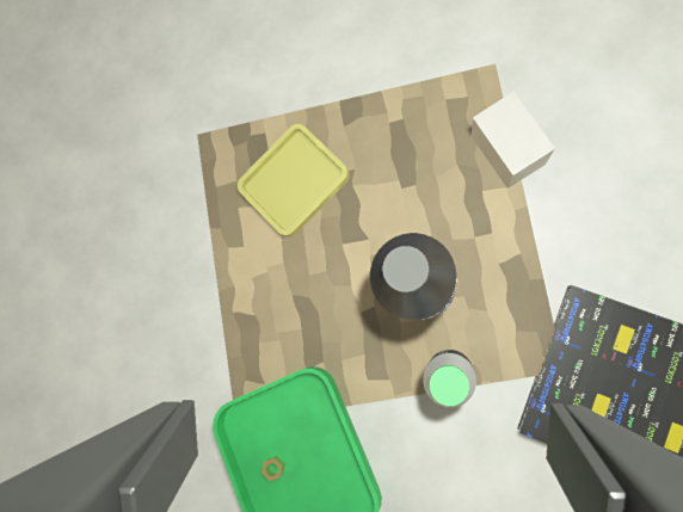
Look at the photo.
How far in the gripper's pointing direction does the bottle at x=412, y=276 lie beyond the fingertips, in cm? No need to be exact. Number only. 24
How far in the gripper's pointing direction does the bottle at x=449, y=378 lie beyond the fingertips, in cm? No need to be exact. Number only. 29
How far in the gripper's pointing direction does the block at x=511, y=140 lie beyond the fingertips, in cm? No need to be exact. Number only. 41
